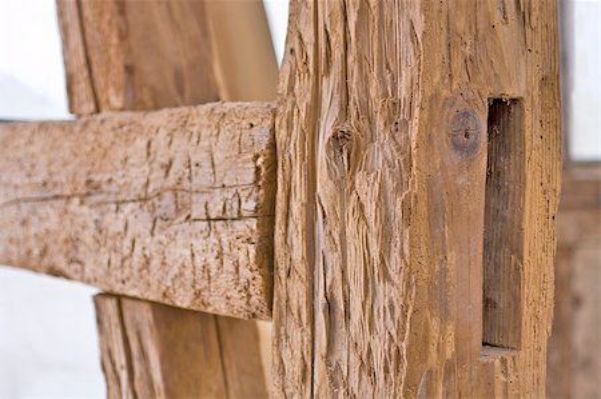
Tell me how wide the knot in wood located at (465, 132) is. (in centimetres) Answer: 2.1 cm
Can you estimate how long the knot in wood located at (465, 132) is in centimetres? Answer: 3.0 cm
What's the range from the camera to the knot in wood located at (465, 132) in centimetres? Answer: 97.6 cm
